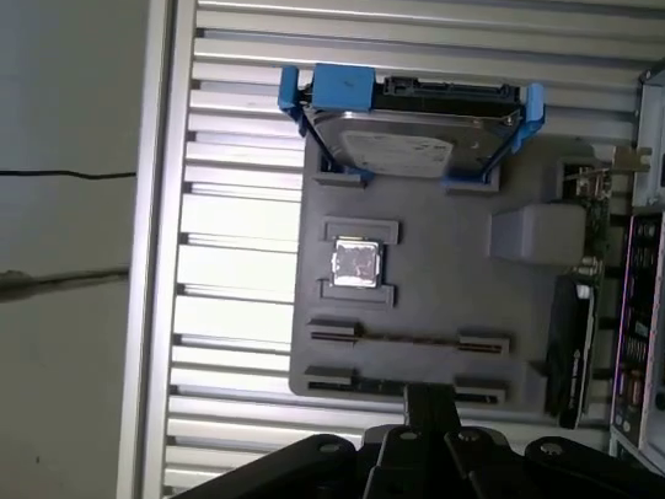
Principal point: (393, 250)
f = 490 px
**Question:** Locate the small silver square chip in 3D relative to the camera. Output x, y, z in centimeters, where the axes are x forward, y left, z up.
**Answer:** [34.9, 2.7, -0.9]

